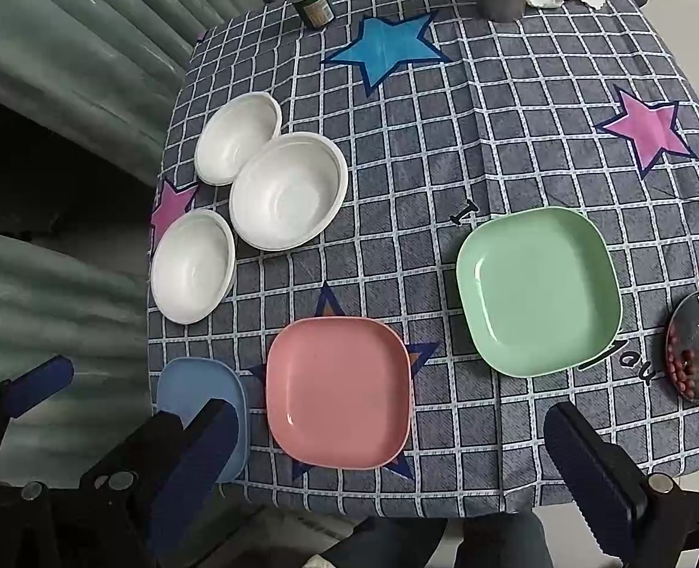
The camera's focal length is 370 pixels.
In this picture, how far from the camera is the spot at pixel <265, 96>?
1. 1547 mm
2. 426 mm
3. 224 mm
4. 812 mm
2

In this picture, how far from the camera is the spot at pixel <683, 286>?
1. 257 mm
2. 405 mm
1

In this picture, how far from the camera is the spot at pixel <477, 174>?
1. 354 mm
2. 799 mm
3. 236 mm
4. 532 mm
1

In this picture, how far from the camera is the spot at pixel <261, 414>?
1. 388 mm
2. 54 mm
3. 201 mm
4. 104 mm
1

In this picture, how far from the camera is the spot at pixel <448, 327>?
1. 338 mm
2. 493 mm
1

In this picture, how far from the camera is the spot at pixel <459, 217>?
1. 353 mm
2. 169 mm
1

